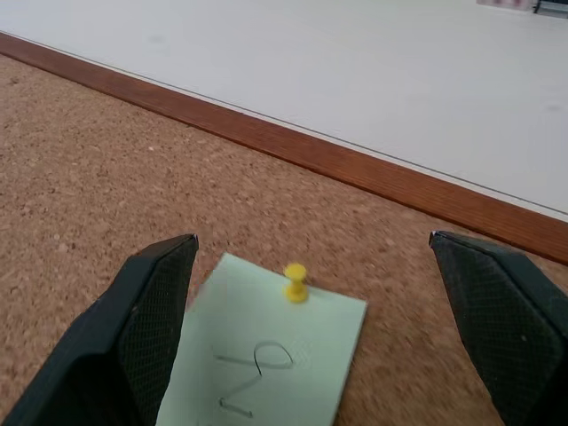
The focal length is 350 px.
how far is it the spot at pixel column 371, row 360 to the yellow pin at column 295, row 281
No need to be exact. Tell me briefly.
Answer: Around 3 centimeters, point to point.
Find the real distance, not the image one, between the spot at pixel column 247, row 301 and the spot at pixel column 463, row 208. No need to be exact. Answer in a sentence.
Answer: My estimate is 9 centimeters.
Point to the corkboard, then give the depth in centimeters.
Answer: column 382, row 355, 10 centimeters
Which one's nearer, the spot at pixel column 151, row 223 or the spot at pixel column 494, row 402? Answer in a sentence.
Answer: That's the spot at pixel column 494, row 402.
